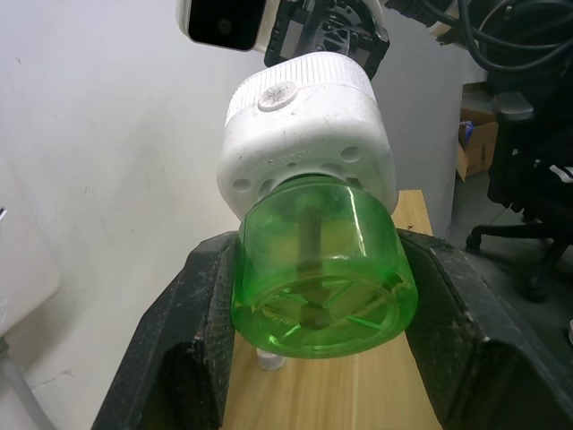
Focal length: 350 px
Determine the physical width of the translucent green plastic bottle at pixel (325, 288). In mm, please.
~39 millimetres
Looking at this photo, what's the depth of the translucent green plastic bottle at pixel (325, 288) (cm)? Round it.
~7 centimetres
